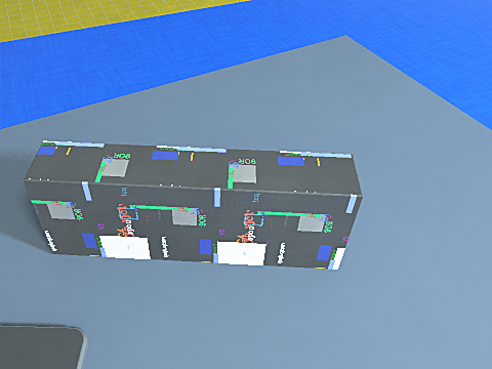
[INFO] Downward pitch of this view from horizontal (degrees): 45
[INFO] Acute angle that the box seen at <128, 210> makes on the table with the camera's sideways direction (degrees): 0
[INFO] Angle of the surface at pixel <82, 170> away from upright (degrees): 90
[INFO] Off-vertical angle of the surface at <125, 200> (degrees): 0
